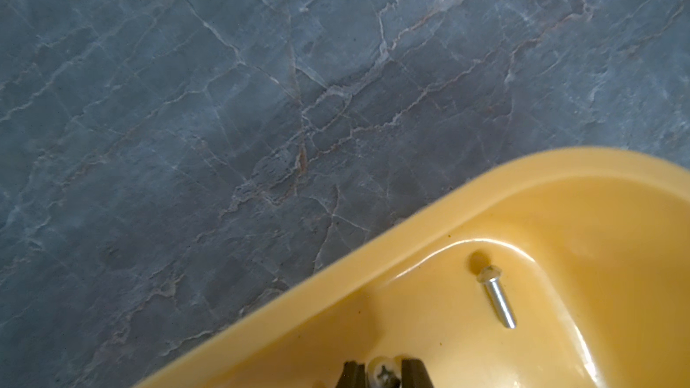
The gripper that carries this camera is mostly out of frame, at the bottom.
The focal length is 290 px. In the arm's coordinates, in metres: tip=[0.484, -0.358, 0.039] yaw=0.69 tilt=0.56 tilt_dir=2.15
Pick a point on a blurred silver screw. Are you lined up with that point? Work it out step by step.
Blurred silver screw: pixel (382, 378)
Spot straight below the gripper: (375, 359)
Offset right in the picture ≈ 0.003 m
Offset up in the picture ≈ -0.006 m
Picture right, in the arm's axes = (cos(yaw), sin(yaw)) = (cos(0.69), sin(0.69)) = (0.771, 0.637)
Picture up, in the arm's axes = (-sin(yaw), cos(yaw)) = (-0.637, 0.771)
Move = offset right · picture right + offset up · picture up = 0.003 · (0.771, 0.637) + (-0.006) · (-0.637, 0.771) = (0.006, -0.003) m
Goal = tip + move = (0.484, -0.358) + (0.006, -0.003) = (0.490, -0.361) m
Length of the move = √(0.006² + (-0.003)²) = 0.007 m
Lined up (within 0.02 m)? 0.007 < 0.02, so yes
